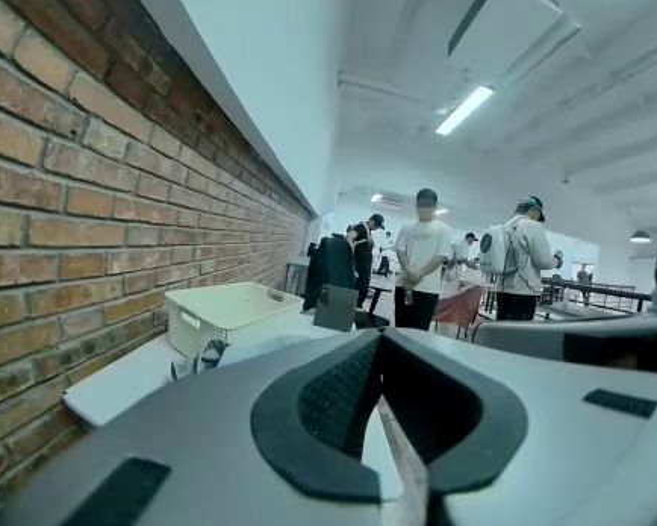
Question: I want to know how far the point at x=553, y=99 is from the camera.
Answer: The depth is 1461 mm.

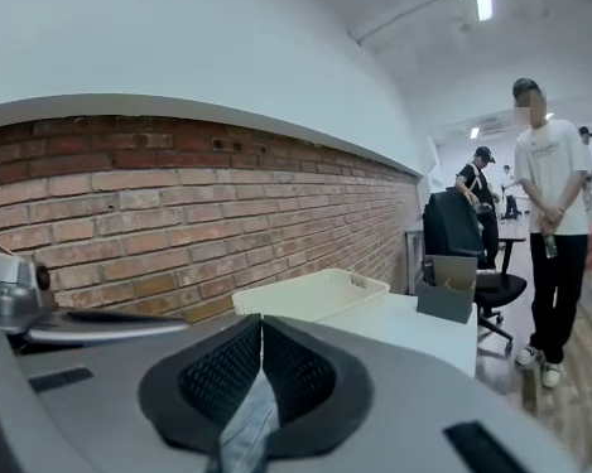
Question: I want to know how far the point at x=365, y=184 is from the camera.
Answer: The depth is 1296 mm.

